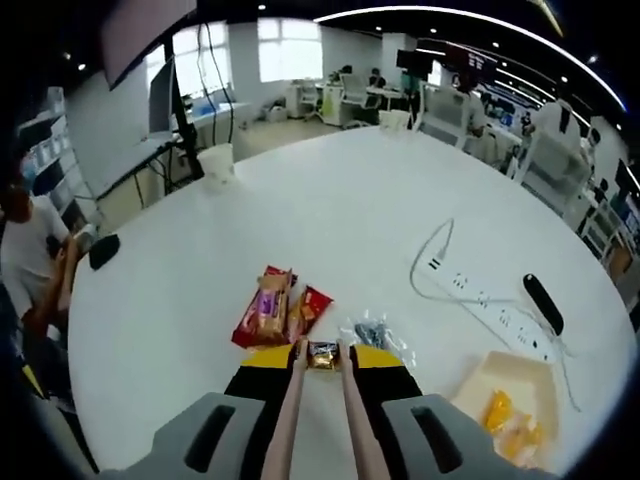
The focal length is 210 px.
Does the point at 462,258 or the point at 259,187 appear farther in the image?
the point at 259,187

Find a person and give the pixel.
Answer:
(25, 270)

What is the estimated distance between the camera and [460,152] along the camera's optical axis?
57.2cm

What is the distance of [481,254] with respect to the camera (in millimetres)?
257

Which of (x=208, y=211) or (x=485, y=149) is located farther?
(x=485, y=149)

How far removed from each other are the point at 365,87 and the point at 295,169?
3087mm

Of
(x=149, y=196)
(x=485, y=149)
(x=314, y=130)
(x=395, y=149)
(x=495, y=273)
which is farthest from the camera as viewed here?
(x=314, y=130)

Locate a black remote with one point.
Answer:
(540, 303)

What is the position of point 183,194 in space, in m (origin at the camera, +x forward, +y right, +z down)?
(0.395, -0.317, -0.121)

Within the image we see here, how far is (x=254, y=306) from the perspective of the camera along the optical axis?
0.20 meters

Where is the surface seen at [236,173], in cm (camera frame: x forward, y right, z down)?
(43.6, -19.9, -17.0)

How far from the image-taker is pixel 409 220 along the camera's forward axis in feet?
1.01

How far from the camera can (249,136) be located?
311.2 cm

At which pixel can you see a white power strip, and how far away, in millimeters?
(480,300), 206 millimeters

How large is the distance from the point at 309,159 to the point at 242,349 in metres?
0.42

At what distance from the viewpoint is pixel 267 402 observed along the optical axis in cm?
5.4

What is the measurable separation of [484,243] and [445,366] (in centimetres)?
22.0

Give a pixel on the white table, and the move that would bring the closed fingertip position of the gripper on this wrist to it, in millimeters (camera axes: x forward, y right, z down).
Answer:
(330, 210), offset (199, 0, -113)

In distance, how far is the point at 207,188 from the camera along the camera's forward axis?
399 millimetres

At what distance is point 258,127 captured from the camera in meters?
3.52

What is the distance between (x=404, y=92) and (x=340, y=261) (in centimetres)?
388.9

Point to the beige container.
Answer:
(520, 375)

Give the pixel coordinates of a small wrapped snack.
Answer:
(322, 354)
